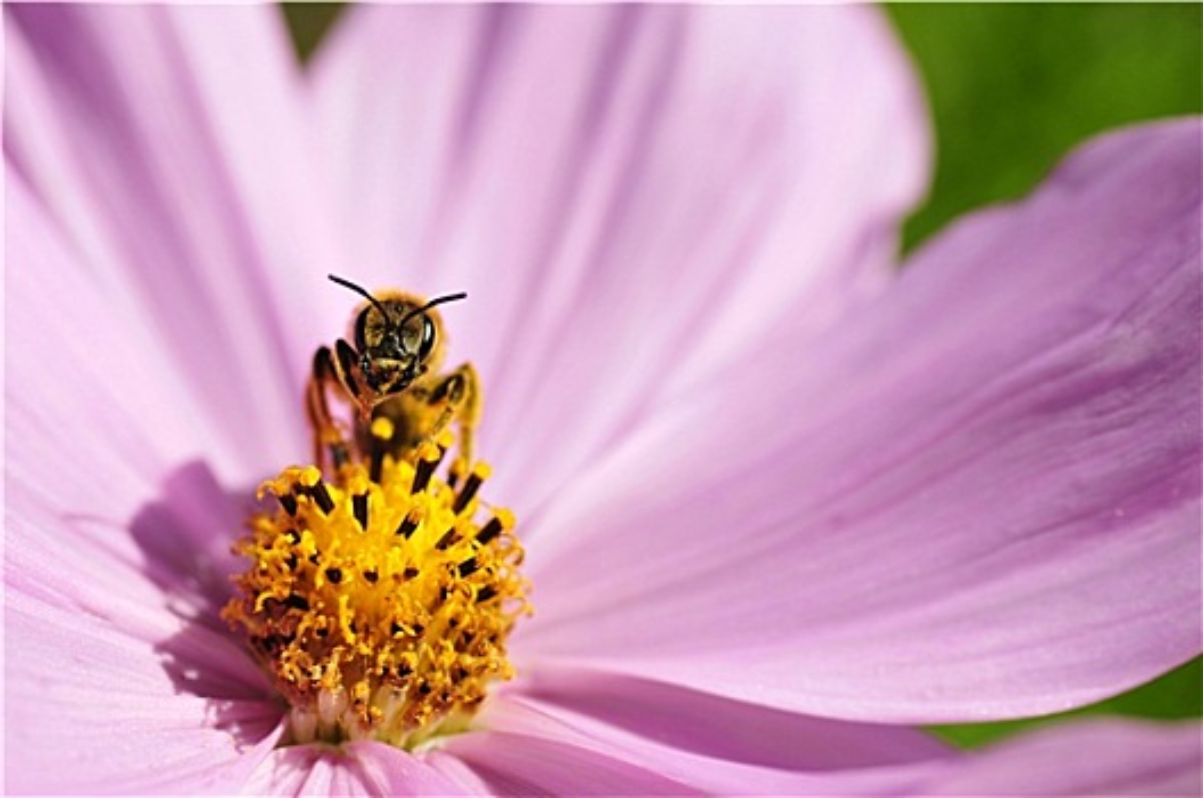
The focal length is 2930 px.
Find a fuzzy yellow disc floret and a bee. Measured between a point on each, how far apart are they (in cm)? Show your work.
Fuzzy yellow disc floret: at (379, 598), depth ~ 10.6 cm
Bee: at (388, 384), depth ~ 10.5 cm
Offset in the image plane ~ 0.8 cm
Depth offset = 10.6 - 10.5 = 0.1 cm
Distance = sqrt(offset in the image plane**2 + depth offset**2) = sqrt(0.8**2 + 0.1**2) = 0.8 cm
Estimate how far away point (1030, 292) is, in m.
0.12
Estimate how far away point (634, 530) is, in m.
0.12
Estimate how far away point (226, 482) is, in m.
0.12
